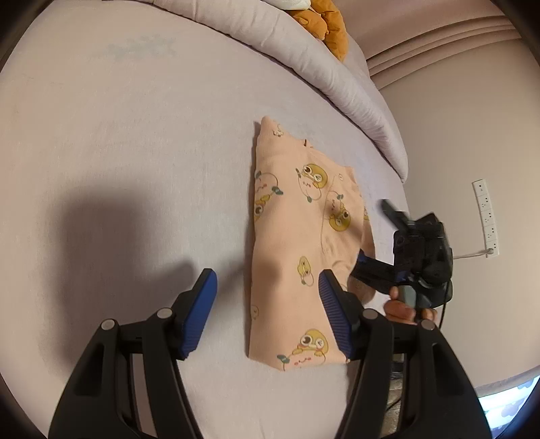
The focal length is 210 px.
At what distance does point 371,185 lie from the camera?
0.438m

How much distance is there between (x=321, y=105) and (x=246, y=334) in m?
0.422

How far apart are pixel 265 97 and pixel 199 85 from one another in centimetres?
10.3

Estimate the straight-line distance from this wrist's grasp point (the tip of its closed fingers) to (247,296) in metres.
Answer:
0.045

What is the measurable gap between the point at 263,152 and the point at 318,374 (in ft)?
0.843

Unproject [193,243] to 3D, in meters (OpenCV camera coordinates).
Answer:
(-0.055, 0.017, 0.142)

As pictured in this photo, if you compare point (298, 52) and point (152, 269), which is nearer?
point (152, 269)

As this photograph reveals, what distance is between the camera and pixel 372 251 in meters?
0.289

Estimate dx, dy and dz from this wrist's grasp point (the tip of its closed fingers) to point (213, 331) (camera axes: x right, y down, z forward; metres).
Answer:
(-0.041, 0.047, 0.002)

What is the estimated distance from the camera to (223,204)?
0.552 feet

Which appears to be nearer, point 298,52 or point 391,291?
point 391,291

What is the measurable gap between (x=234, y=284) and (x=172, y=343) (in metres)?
0.094

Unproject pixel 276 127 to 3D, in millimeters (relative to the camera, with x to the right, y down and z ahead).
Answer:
(7, -104, 219)

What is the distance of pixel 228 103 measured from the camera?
0.201m

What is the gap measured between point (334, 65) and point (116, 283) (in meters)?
0.492

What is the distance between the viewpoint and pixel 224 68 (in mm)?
213

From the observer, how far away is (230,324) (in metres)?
0.144

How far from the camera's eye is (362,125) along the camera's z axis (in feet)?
1.596

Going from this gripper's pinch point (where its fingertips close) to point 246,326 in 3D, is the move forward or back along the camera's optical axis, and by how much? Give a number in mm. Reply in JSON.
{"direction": "forward", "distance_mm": 21}

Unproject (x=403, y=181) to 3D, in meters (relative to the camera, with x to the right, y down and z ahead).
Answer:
(0.591, -0.169, 0.766)

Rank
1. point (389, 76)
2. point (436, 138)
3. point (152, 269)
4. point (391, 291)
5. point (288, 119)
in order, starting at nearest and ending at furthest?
point (152, 269)
point (391, 291)
point (288, 119)
point (436, 138)
point (389, 76)

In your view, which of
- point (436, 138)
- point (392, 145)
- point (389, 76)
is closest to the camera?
point (392, 145)

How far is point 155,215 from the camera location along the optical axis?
0.417 feet

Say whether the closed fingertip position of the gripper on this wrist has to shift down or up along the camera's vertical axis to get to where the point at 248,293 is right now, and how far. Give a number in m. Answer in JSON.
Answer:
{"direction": "down", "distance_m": 0.026}

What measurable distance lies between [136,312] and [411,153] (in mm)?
1436

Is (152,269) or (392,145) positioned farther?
(392,145)

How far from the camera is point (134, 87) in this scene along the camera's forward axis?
0.128m
